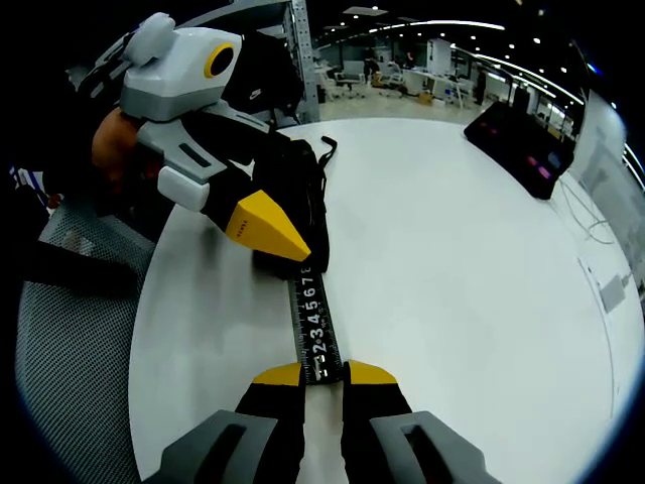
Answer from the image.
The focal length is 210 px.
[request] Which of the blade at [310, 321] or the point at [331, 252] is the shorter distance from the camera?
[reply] The blade at [310, 321].
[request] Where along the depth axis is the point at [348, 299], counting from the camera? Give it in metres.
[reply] 0.156 metres.
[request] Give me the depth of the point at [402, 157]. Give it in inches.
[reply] 10.4 inches.
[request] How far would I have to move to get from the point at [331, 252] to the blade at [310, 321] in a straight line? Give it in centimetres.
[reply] 7.5 centimetres.
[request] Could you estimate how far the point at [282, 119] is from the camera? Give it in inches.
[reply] 34.0 inches.
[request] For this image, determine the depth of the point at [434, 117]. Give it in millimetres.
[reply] 2216 millimetres.
